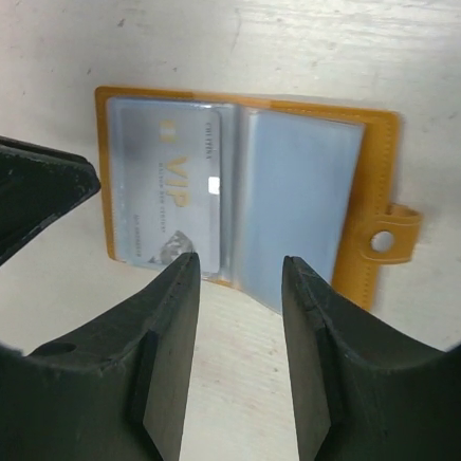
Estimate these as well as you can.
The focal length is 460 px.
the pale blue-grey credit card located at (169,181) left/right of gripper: left
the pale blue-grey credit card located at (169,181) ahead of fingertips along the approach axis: 8.6 centimeters
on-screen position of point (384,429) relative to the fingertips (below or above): below
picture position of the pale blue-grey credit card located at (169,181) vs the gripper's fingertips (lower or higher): higher
